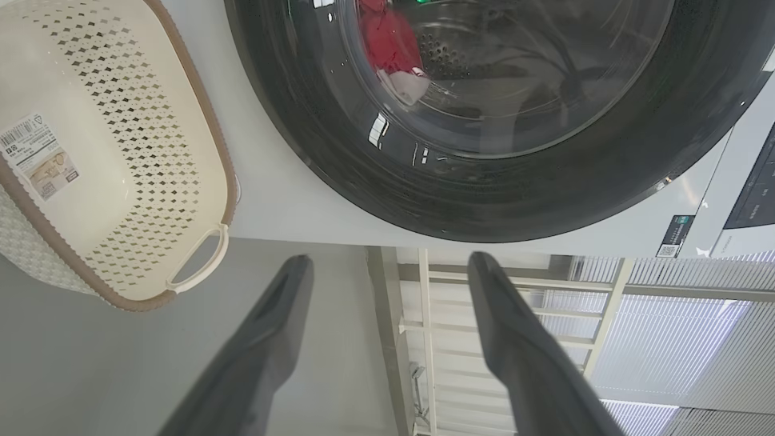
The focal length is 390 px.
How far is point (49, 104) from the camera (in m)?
0.419
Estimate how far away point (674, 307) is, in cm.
164.9
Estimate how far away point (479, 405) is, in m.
2.216
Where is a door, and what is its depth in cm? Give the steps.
Position in the image: (261, 42)
Opposite edges: (250, 82), (771, 82)
Span in pixels = 771 - 250 = 521 px
Actual span ≈ 48.1 cm
Distance from the camera = focal length × actual span / span in pixels = 390 × 48.1 / 521 = 36.0 cm
